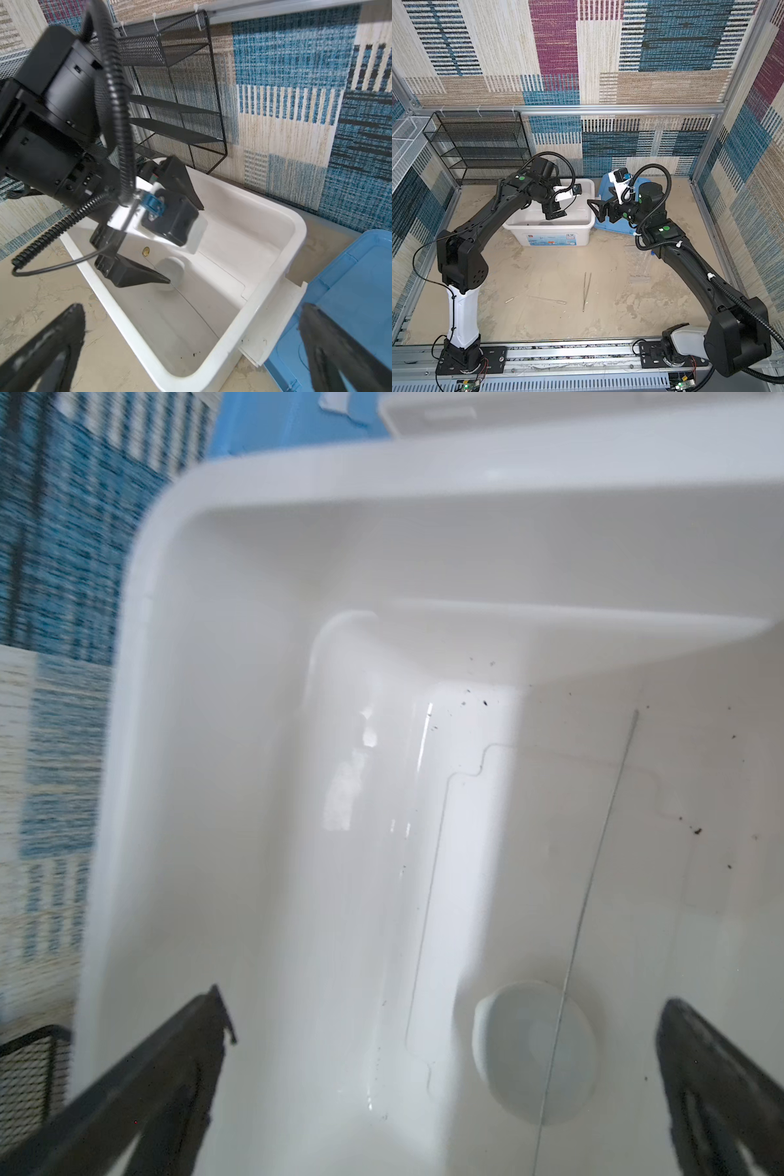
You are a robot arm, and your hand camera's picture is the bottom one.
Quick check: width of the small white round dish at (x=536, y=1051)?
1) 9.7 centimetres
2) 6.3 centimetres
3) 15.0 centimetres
2
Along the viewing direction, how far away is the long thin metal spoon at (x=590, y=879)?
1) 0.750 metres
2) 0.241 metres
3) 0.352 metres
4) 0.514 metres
2
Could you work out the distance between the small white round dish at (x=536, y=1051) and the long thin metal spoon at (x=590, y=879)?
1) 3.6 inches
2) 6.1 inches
1
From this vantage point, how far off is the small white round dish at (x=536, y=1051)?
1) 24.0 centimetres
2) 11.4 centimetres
1
